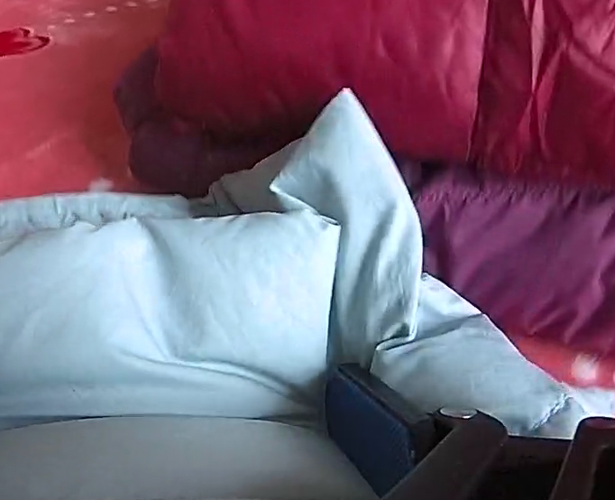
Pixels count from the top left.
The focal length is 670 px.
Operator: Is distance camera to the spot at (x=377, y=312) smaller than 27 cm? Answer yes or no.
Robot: Yes
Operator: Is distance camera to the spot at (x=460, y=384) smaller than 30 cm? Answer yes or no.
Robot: Yes
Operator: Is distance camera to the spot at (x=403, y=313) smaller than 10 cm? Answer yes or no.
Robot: No
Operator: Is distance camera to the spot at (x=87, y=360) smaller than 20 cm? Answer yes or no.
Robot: Yes
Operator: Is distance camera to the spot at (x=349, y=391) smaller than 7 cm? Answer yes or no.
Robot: No
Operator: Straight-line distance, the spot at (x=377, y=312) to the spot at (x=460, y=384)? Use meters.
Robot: 0.023
